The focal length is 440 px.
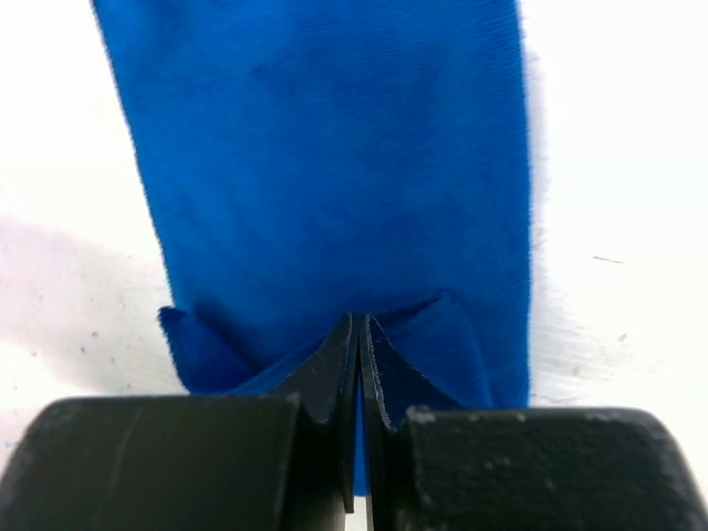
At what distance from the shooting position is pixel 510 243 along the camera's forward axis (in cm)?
14.0

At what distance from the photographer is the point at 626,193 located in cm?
13.2

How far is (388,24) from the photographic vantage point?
0.13m

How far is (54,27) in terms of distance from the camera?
16.0 centimetres

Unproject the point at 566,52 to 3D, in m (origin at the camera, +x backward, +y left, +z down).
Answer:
(-0.123, -0.058, -0.063)

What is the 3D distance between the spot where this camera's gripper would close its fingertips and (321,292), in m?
0.03

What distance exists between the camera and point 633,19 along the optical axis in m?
0.12

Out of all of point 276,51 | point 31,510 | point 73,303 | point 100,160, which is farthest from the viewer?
point 73,303

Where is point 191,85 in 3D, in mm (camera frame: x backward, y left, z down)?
(-151, 60, -65)

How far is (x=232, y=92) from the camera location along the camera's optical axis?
0.15m

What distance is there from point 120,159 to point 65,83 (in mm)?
34

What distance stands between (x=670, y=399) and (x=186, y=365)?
0.18m

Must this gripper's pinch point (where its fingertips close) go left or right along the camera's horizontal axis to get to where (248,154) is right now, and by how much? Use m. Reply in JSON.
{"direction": "left", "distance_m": 0.039}

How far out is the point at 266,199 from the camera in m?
0.16

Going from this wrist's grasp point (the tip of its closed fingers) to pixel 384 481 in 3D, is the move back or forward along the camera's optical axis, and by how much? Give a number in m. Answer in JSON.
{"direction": "back", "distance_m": 0.093}

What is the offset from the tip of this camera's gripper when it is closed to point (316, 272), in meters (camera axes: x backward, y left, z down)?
(-0.015, 0.016, -0.018)

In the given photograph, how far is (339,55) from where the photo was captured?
135mm

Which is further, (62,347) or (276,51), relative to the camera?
(62,347)

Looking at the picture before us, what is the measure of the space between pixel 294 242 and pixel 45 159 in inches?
4.66

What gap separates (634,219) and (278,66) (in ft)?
0.41

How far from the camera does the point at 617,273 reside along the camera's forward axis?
0.14 meters

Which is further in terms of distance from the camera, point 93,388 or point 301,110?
point 93,388

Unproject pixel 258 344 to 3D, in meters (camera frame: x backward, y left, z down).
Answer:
(-0.185, 0.044, 0.031)

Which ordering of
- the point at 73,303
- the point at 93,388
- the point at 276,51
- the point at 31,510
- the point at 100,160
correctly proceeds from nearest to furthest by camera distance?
the point at 31,510 < the point at 276,51 < the point at 100,160 < the point at 73,303 < the point at 93,388

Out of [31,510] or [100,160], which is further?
[100,160]

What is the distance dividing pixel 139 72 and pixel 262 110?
49 millimetres

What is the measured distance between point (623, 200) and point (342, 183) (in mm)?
89
